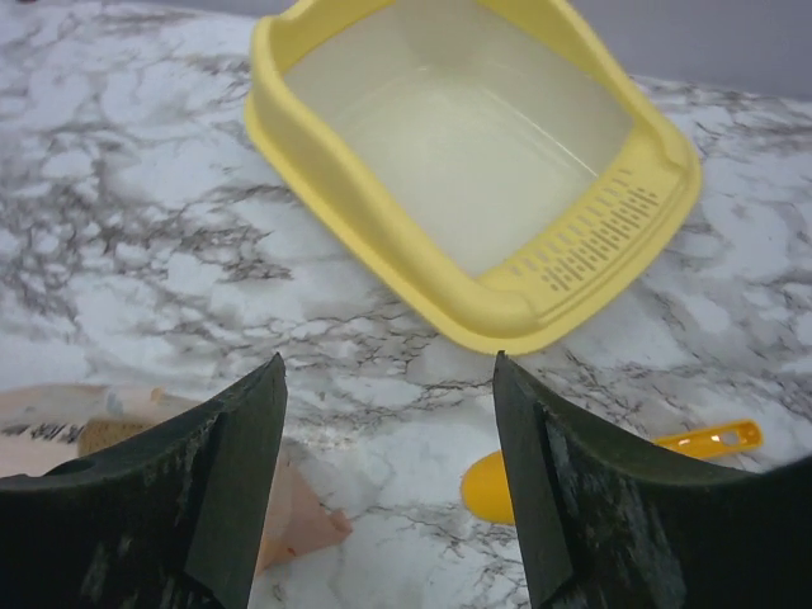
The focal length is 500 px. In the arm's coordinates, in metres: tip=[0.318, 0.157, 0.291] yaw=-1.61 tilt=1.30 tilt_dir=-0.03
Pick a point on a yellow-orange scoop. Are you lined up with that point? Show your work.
Yellow-orange scoop: pixel (486, 494)
Where the gripper would land, going straight down: (416, 475)
Error right in the picture ≈ 0.055 m
Error up in the picture ≈ -0.016 m
Picture right, in the arm's axes = (cos(yaw), sin(yaw)) = (cos(-1.61), sin(-1.61)) = (-0.039, -0.999)
Picture up, in the arm's axes = (-sin(yaw), cos(yaw)) = (0.999, -0.039)
Move = error right × picture right + error up × picture up = 0.055 × (-0.039, -0.999) + (-0.016) × (0.999, -0.039) = (-0.018, -0.054) m
Target = tip + move = (0.318, 0.157) + (-0.018, -0.054) = (0.300, 0.103) m
Length of the move = √((-0.018)² + (-0.054)²) = 0.057 m
Lined up (within 0.02 m)? 0.057 ≥ 0.02, so no
